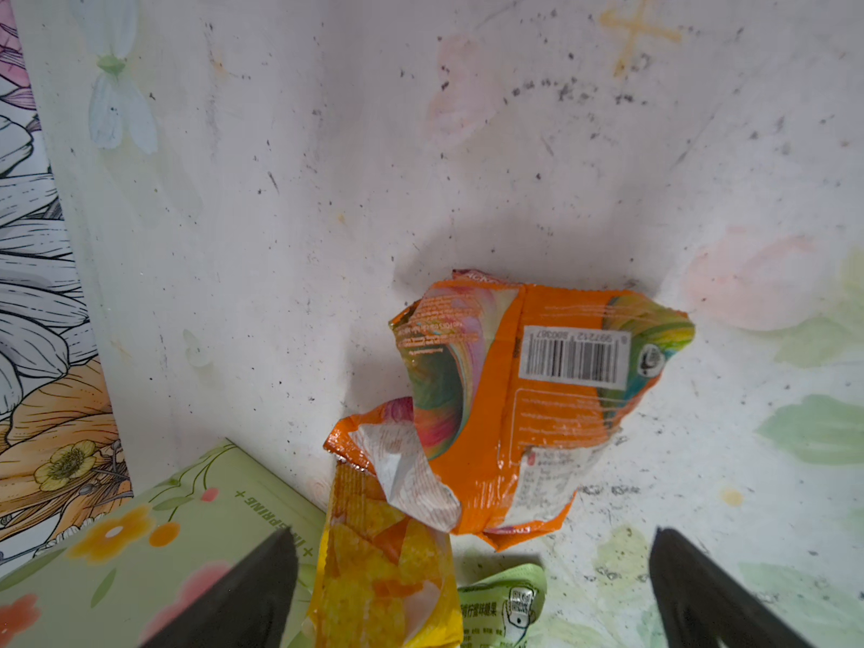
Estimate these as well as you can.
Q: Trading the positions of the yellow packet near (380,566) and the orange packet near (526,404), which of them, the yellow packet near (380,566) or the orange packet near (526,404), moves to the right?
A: The yellow packet
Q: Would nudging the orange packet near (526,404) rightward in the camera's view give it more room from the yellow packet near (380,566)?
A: Yes
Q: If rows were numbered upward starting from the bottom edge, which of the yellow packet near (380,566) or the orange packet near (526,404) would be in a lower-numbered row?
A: The yellow packet
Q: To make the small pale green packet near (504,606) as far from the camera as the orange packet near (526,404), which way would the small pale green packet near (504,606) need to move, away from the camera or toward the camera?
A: Toward the camera
